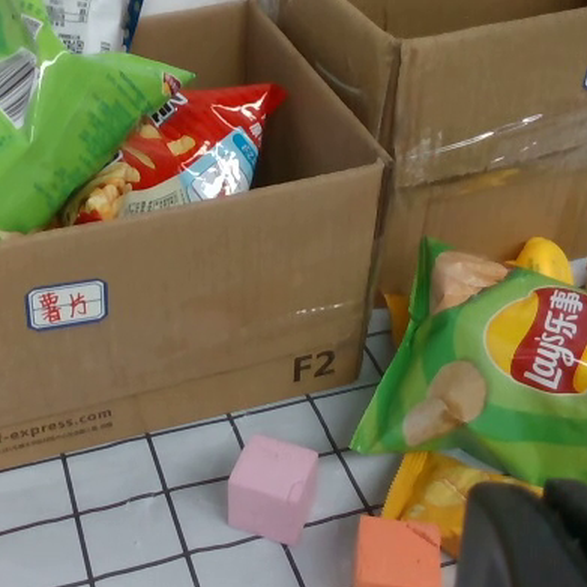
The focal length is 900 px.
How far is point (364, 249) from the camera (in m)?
0.457
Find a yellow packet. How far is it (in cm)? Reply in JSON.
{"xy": [431, 485], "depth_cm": 44.9}
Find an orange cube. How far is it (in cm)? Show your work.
Location: (398, 553)
Edge pixels: (354, 570), (441, 575)
Span in pixels = √((441 − 354)² + (575 − 570)²) = 87 px
True span ≈ 3.7 cm
Depth = focal length × true span / span in pixels = 900 × 3.7 / 87 = 38.3 cm
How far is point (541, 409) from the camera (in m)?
0.434
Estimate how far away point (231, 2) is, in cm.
57.8
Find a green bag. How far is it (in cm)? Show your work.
Location: (532, 377)
Edge pixels: (507, 470), (549, 277)
Span in pixels = √((549 − 507)² + (470 − 277)²) = 198 px
True span ≈ 9.9 cm
Depth = focal length × true span / span in pixels = 900 × 9.9 / 198 = 45.0 cm
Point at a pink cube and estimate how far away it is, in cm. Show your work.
Location: (272, 490)
Edge pixels: (257, 533), (286, 443)
Span in pixels = √((286 − 257)² + (533 − 443)²) = 95 px
True span ≈ 4.7 cm
Depth = focal length × true span / span in pixels = 900 × 4.7 / 95 = 44.5 cm
